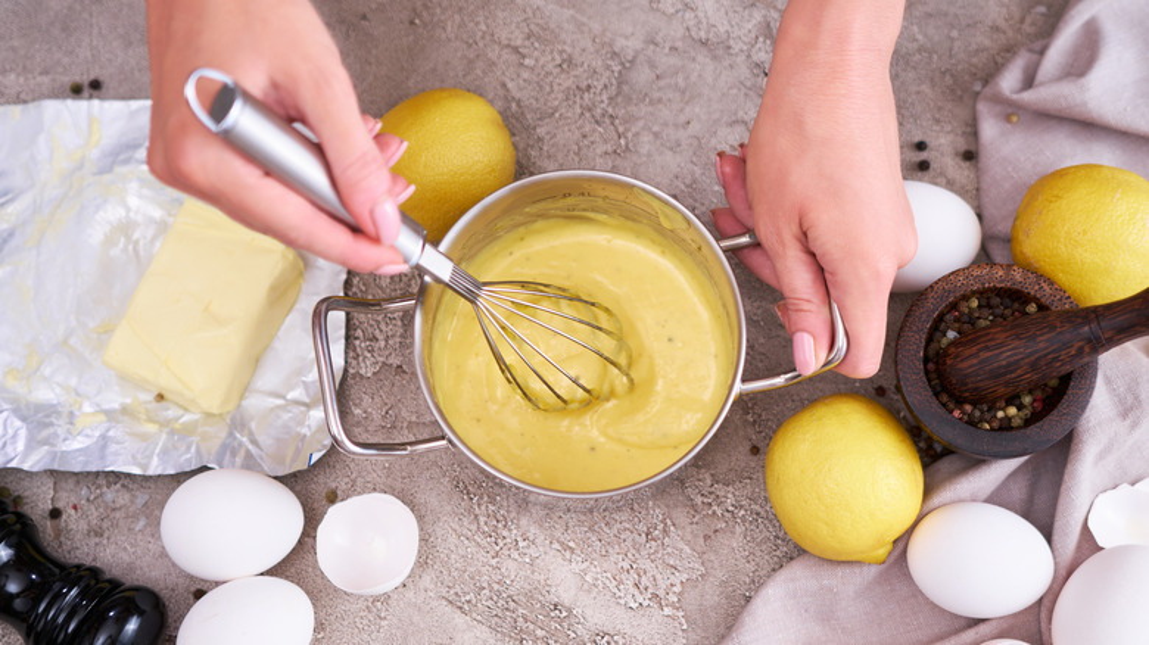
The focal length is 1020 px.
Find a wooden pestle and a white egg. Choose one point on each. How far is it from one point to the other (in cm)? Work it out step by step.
Wooden pestle: at (1037, 348), depth ≈ 36.2 cm
White egg: at (978, 560), depth ≈ 37.2 cm
Gap in the image plane ≈ 8.0 cm
Depth gap = 37.2 - 36.2 = 1.0 cm
Total distance = √(gap in the image plane² + depth gap²) = √(8.0² + 1.0²) = 8.1 cm
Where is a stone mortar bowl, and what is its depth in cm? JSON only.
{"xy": [925, 395], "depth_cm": 38.6}
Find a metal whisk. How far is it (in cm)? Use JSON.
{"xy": [507, 311], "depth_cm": 37.6}
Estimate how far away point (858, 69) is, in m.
0.34
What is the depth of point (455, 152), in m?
0.39
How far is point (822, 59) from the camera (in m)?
0.34
